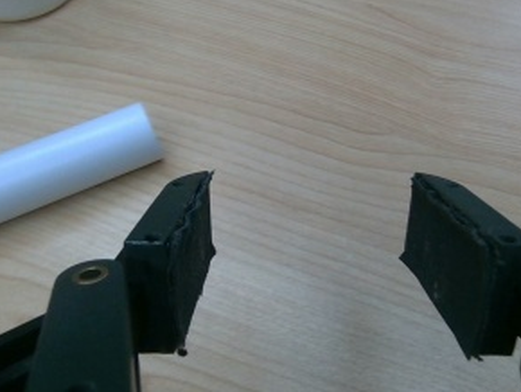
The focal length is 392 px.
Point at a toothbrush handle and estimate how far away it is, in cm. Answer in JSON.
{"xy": [22, 177], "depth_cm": 14.9}
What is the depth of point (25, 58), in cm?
21.3
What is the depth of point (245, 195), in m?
0.165
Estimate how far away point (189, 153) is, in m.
0.177
